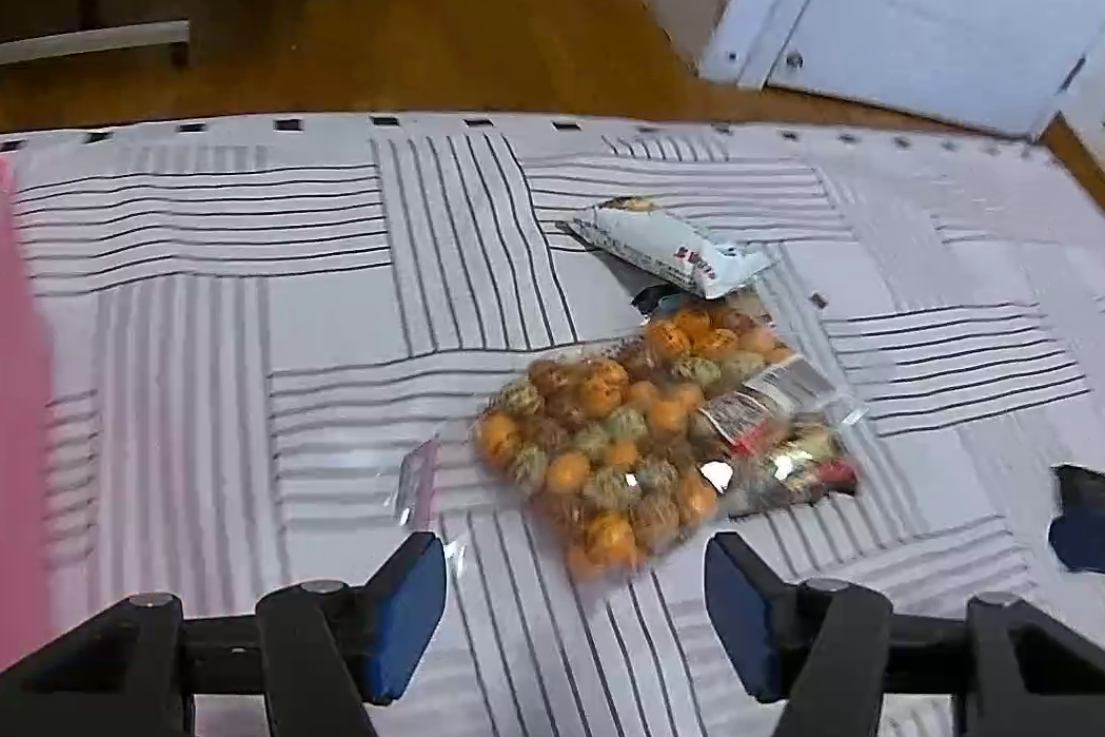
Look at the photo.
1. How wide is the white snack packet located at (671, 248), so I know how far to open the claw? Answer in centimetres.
About 3.0 centimetres
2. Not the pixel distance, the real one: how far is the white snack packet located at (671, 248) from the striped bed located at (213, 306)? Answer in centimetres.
About 20.2 centimetres
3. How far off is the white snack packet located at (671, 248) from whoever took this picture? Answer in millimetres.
About 344 millimetres
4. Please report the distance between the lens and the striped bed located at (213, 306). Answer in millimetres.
About 316 millimetres
